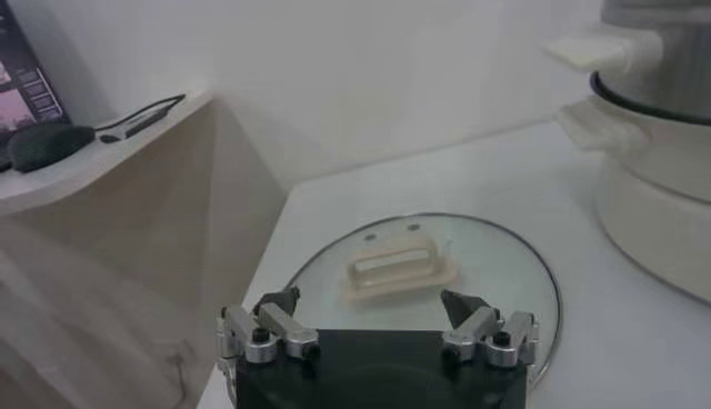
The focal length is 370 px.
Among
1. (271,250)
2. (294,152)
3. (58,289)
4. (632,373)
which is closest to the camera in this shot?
(632,373)

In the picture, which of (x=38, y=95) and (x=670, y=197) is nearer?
(x=670, y=197)

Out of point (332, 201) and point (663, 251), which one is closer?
point (663, 251)

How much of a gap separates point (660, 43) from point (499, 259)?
0.735ft

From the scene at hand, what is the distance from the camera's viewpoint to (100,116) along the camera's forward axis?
673 mm

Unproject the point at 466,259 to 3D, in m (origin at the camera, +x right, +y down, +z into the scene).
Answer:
(0.117, 0.057, 0.393)

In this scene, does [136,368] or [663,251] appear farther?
[136,368]

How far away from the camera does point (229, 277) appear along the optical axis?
852 mm

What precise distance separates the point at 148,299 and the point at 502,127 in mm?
912

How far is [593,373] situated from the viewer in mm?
263

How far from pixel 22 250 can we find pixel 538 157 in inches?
44.75

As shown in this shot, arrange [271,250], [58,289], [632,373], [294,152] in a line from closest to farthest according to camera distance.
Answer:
[632,373], [271,250], [294,152], [58,289]

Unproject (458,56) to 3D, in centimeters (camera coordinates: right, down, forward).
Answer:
(15.6, -23.1, 56.2)

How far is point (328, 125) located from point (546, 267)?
42.1 centimetres

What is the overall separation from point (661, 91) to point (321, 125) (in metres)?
0.487

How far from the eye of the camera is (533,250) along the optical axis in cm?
37.3

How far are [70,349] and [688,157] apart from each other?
142.4 cm

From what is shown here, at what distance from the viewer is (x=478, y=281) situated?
364 millimetres

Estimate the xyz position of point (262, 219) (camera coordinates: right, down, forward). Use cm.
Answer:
(-19.6, 2.8, 75.7)

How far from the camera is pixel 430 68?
0.574 metres

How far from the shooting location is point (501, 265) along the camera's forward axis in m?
0.373

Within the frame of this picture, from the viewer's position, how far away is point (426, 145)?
25.07 inches

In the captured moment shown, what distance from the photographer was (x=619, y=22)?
252 mm
